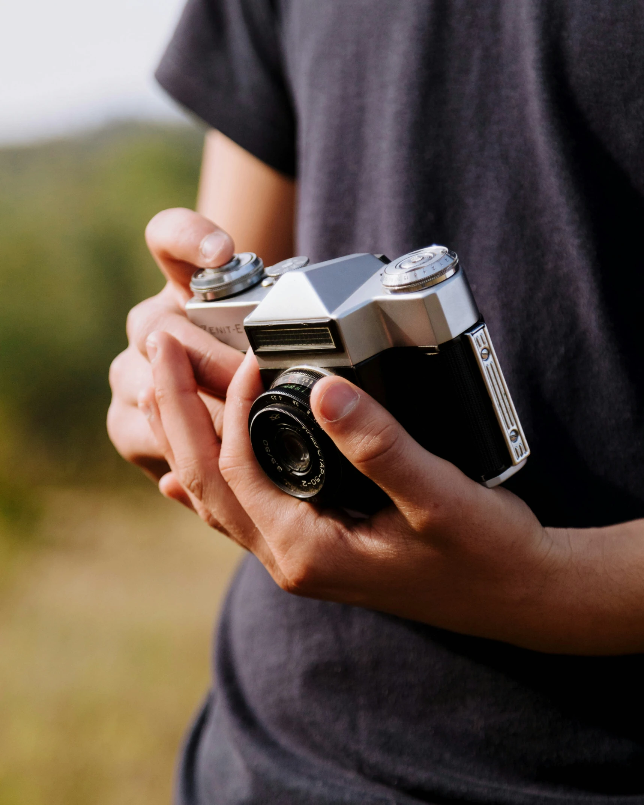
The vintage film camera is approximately 0.125 m in width.
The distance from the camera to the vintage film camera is 0.371 m.
